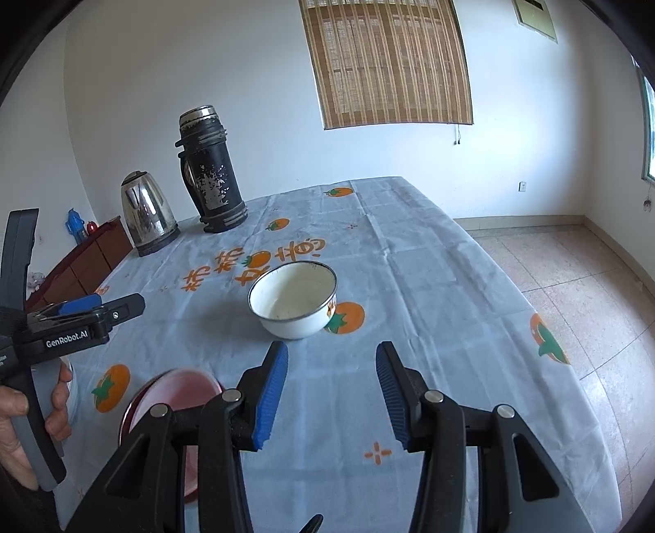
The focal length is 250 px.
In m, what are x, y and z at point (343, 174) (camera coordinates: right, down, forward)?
(0.103, -0.807, 1.774)

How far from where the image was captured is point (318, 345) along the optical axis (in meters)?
0.276

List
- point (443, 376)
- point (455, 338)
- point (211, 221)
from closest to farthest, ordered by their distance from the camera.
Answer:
1. point (443, 376)
2. point (455, 338)
3. point (211, 221)

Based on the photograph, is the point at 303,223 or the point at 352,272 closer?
the point at 352,272

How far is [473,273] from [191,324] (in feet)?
1.394

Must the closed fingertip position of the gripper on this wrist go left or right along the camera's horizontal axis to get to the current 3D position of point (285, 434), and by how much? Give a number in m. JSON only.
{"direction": "left", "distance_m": 0.041}

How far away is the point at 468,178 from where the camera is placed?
1.750 meters

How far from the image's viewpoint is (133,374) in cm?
26.1

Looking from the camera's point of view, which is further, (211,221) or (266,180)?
(266,180)

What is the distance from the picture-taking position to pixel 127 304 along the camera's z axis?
15.3cm

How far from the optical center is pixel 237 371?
0.849 feet

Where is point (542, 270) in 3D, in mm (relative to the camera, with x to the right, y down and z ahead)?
(1665, -93, 1447)

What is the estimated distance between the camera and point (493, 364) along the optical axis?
0.692 feet

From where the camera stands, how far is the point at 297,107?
1.455 m

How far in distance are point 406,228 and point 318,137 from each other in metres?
1.493

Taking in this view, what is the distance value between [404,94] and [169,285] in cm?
188.9

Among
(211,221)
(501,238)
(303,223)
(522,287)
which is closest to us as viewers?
(303,223)

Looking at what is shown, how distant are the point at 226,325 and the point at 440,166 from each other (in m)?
1.978

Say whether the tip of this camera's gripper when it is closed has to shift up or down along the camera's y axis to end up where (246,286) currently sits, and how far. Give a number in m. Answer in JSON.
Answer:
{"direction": "up", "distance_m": 0.029}

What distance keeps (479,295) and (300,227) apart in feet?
1.254

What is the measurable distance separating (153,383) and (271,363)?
175mm

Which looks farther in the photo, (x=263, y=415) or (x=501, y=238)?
(x=501, y=238)

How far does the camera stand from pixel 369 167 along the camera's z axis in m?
1.737

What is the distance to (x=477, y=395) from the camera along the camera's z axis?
191 mm

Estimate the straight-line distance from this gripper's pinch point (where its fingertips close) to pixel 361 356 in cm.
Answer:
13.6

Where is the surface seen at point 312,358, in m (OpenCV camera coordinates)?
(-0.019, 0.082, 0.262)

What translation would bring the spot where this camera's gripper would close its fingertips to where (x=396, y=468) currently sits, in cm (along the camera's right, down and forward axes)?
(5.3, 11.3, 2.7)
